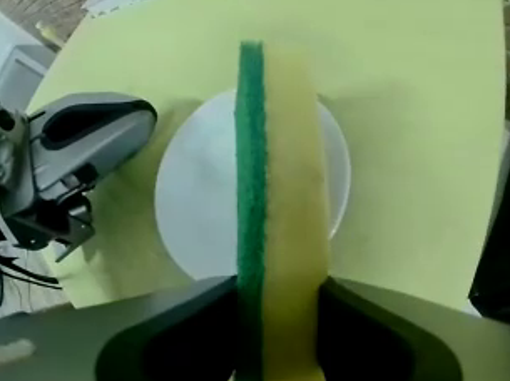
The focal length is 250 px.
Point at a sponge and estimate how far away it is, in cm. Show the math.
Location: (281, 196)
Opposite edges: (237, 223), (326, 223)
Span in pixels = 326 - 237 = 89 px
Physical span ≈ 3.4 cm
Depth = focal length * physical span / span in pixels = 250 * 3.4 / 89 = 9.6 cm
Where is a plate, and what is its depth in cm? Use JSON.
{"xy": [196, 176], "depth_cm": 19.6}
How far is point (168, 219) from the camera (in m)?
0.187
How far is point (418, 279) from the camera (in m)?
0.128
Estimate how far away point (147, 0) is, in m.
0.373
